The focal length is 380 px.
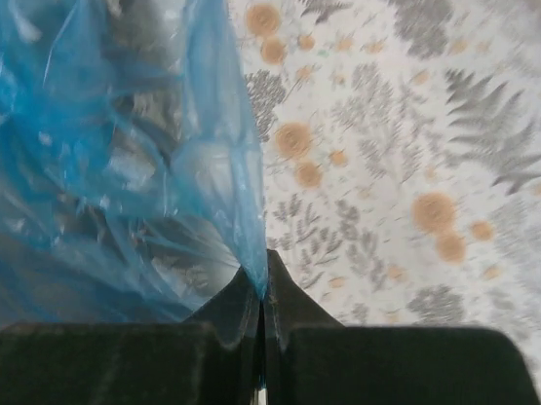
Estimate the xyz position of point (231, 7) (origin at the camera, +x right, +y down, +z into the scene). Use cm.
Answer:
(-4.5, -22.6, 44.4)

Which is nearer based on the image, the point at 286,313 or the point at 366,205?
the point at 286,313

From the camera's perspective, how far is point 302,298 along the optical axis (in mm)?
96

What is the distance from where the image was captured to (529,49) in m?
0.44

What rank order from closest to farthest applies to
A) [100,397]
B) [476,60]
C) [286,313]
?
[100,397], [286,313], [476,60]

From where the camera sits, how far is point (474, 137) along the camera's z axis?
0.42 metres

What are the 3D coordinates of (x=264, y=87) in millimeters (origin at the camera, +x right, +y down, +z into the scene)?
(-7, -130, 432)

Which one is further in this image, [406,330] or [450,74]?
[450,74]

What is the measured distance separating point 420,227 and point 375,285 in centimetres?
8.0

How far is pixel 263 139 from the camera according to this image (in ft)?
1.40

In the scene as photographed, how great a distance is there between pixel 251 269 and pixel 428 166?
1.167 feet

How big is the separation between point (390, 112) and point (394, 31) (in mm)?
96

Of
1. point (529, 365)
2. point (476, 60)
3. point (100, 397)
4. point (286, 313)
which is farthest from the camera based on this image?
point (476, 60)

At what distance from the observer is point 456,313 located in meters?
0.40

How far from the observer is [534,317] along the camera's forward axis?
0.40 m

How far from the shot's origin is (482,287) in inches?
15.96

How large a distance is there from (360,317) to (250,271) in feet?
1.05

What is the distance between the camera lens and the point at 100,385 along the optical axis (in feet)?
0.10

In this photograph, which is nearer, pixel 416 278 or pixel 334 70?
pixel 416 278

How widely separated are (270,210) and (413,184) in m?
0.16

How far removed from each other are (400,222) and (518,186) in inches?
5.39

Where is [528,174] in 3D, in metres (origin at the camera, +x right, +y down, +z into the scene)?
(0.284, -0.030, 0.419)

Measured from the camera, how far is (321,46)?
0.44m
